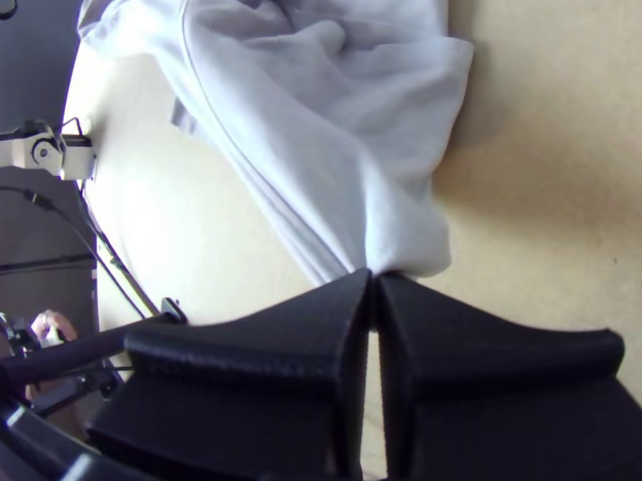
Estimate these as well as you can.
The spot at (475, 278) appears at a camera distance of 19.0cm.
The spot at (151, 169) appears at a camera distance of 36.9cm.
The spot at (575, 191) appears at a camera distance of 14.9cm.
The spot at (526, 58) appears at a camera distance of 14.9cm.
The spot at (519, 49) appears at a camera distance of 15.0cm.
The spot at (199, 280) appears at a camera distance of 34.2cm.
